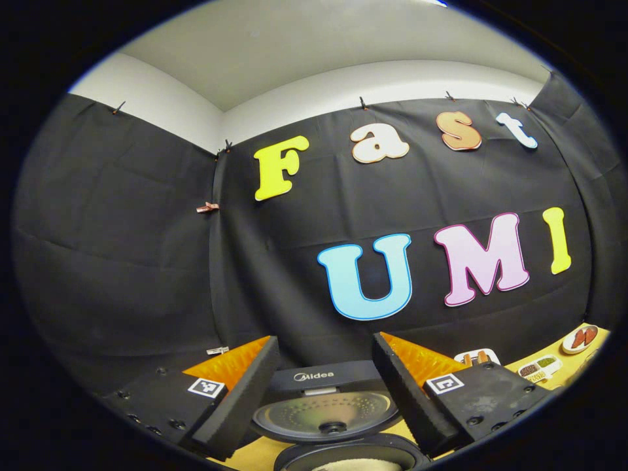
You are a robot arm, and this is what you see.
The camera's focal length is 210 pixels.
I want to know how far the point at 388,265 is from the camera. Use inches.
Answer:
26.0in
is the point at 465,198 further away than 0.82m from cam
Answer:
No
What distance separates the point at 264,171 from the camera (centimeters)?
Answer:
94.5cm
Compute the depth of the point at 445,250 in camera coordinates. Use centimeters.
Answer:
59.2cm
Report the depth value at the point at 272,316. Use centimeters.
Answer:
73.3cm
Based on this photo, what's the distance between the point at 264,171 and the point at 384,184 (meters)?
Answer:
0.560m
